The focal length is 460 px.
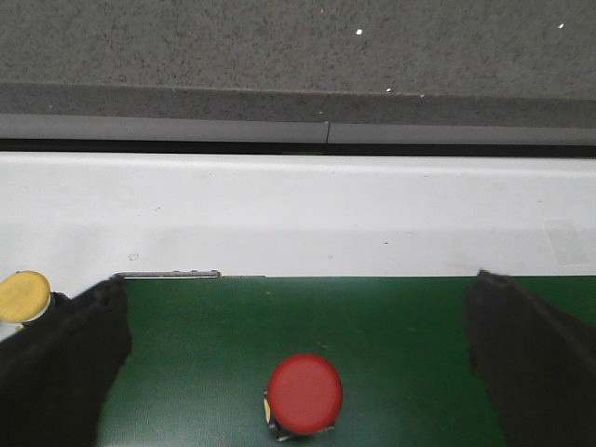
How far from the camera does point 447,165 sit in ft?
1.57

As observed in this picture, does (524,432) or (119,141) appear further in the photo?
(119,141)

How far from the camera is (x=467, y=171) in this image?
47.6 cm

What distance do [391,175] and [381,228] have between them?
0.07 m

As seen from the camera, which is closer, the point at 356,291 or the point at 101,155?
the point at 356,291

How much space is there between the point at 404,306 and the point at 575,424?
0.27m

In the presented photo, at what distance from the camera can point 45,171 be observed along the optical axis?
459 mm

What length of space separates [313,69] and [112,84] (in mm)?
175

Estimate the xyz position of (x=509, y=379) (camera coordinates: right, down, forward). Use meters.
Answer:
(0.037, 0.031, 0.082)

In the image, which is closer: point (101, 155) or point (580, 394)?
point (580, 394)

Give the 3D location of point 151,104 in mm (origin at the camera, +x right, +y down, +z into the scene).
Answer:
(-132, -88, 412)

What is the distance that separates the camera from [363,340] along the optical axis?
31.5cm

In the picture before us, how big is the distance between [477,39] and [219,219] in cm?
30.1

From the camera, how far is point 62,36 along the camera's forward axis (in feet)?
1.38

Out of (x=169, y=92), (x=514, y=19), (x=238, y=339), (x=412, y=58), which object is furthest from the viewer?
(x=514, y=19)

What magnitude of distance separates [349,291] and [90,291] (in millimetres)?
259

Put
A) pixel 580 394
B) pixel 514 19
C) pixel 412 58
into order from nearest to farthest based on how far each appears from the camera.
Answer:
pixel 580 394, pixel 412 58, pixel 514 19

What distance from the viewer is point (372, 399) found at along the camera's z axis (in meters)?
0.30

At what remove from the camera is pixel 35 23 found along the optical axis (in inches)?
16.88

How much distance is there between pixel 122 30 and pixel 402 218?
31.9cm

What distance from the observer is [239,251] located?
0.42 m

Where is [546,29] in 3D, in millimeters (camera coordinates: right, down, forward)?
(242, -170, 451)

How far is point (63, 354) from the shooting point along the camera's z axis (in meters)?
0.07
